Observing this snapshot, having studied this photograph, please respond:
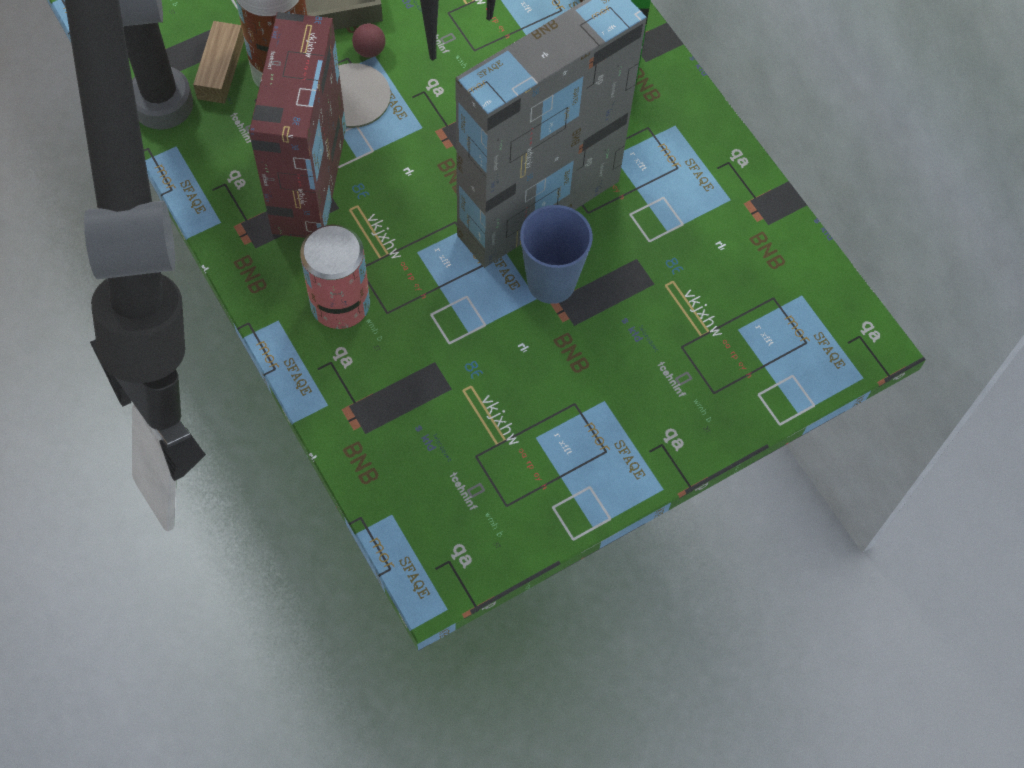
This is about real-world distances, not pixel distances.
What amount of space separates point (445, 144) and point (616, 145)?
0.717 feet

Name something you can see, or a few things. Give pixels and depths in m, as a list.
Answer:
- ball (368,40): 1.813 m
- cup (554,245): 1.703 m

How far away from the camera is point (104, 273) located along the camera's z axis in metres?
1.168

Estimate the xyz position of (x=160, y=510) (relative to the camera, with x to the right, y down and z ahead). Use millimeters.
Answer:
(-334, 120, 1451)

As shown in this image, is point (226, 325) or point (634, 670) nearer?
point (634, 670)

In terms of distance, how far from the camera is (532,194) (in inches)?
65.28

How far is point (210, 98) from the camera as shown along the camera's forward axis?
5.931 feet

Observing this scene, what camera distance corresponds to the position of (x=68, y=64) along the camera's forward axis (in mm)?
2916

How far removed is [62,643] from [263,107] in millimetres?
1217

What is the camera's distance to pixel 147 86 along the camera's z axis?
1739 mm

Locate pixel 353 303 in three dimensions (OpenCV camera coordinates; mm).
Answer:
(-171, -87, 1645)

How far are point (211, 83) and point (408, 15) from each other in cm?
26.0

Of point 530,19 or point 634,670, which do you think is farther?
point 634,670

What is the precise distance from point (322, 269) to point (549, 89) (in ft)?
0.989

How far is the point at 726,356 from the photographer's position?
169.1 centimetres

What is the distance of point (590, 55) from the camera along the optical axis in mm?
1495

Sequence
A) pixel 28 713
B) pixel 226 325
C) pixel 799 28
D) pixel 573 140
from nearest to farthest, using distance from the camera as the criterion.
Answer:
pixel 573 140, pixel 799 28, pixel 28 713, pixel 226 325

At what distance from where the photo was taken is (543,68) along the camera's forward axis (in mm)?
1478
